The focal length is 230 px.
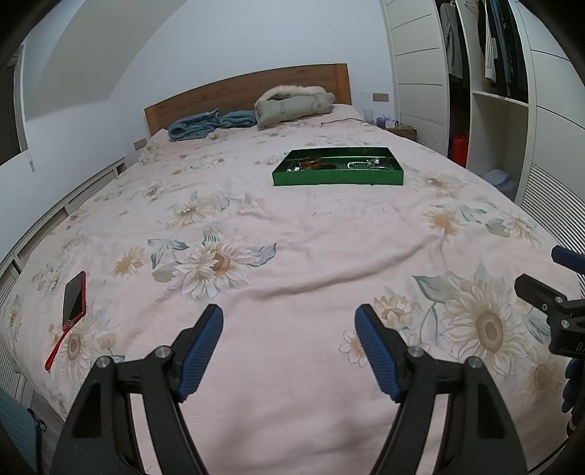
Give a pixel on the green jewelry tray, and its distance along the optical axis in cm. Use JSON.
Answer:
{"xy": [338, 179], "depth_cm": 47.4}

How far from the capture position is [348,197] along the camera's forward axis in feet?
1.381

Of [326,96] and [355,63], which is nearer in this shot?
[326,96]

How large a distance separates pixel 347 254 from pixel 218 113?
5.338 feet

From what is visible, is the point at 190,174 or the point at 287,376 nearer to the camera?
the point at 287,376

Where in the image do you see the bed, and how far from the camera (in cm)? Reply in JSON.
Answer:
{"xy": [329, 238], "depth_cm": 32.6}

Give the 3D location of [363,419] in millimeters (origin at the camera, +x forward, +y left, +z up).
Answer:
(135, -60, -141)

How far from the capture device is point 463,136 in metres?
1.129

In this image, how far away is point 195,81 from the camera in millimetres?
1456

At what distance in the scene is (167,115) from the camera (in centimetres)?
158.6

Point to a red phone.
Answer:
[75, 294]

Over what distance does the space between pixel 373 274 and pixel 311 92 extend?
1.522 m

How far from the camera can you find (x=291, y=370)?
0.182 meters

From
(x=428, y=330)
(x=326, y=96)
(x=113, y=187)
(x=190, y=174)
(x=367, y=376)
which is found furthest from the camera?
(x=326, y=96)

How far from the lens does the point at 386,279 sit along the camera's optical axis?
249 mm

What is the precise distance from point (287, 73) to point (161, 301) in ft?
6.440

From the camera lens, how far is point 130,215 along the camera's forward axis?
55.2cm

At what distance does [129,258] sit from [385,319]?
44.0 centimetres

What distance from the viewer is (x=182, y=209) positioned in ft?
1.597

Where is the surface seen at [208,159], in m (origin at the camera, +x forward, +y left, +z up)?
(0.907, 0.362, 0.388)
